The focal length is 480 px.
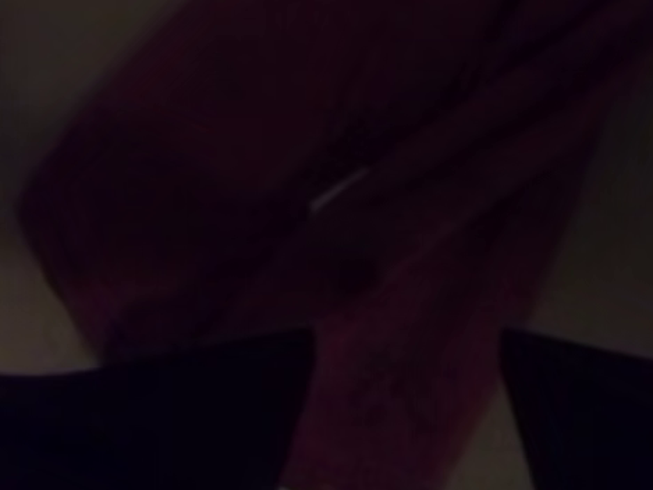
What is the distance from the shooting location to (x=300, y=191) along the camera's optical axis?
0.175m

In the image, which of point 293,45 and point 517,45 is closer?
point 517,45

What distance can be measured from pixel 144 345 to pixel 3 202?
0.113m

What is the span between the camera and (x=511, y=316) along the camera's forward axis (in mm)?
169

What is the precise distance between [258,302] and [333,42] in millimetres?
105

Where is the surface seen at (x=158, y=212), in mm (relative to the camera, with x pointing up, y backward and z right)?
(12, -182, -67)

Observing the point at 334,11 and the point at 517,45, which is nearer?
the point at 517,45

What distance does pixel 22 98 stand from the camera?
0.207 metres

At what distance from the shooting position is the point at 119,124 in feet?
0.619

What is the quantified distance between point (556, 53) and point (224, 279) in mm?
147

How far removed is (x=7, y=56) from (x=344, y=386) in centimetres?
24.7

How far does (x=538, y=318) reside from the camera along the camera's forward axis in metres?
0.171

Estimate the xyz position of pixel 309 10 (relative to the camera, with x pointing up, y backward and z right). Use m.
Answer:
(0.098, -0.185, -0.010)

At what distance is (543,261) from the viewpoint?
0.563 ft

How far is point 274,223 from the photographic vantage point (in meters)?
0.174

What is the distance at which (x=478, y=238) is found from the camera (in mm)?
169

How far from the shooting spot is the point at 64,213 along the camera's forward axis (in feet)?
0.613

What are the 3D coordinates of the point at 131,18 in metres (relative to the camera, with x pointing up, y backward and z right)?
(0.107, -0.204, -0.100)

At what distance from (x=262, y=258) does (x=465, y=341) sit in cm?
8.0

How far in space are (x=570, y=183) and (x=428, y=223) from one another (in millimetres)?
66

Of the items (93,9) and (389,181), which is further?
(93,9)
